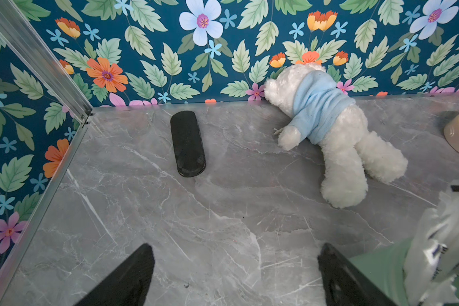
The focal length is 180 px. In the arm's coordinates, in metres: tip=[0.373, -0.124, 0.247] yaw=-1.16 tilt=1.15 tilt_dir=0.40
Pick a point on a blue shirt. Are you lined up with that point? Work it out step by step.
Blue shirt: at (320, 100)
Where the gripper would land, going straight down: (236, 289)
Offset right in the picture ≈ 0.159 m
Offset up in the picture ≈ 0.268 m
Picture right, in the arm's axes = (cos(yaw), sin(yaw)) = (cos(-1.16), sin(-1.16)) = (0.399, -0.917)
Picture up, in the arm's axes = (-sin(yaw), cos(yaw)) = (0.917, 0.399)
Move = offset right · picture right + offset up · picture up = 0.159 · (0.399, -0.917) + 0.268 · (0.917, 0.399) = (0.309, -0.039) m
New position = tip + move = (0.373, -0.124) + (0.309, -0.039) = (0.682, -0.163) m
Distance to move = √(0.309² + (-0.039)²) = 0.311 m
Lined up (within 0.02 m)? 0.311 ≥ 0.02, so no
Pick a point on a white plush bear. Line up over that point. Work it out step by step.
White plush bear: at (355, 149)
Where the gripper would land, going straight down: (236, 289)
Offset right in the picture ≈ 0.238 m
Offset up in the picture ≈ 0.209 m
Picture right, in the arm's axes = (cos(yaw), sin(yaw)) = (cos(-1.16), sin(-1.16)) = (0.399, -0.917)
Picture up, in the arm's axes = (-sin(yaw), cos(yaw)) = (0.917, 0.399)
Move = offset right · picture right + offset up · picture up = 0.238 · (0.399, -0.917) + 0.209 · (0.917, 0.399) = (0.287, -0.135) m
New position = tip + move = (0.373, -0.124) + (0.287, -0.135) = (0.660, -0.259) m
Distance to move = √(0.287² + (-0.135)²) = 0.317 m
Lined up to begin with (within 0.02 m)? 0.317 ≥ 0.02, so no
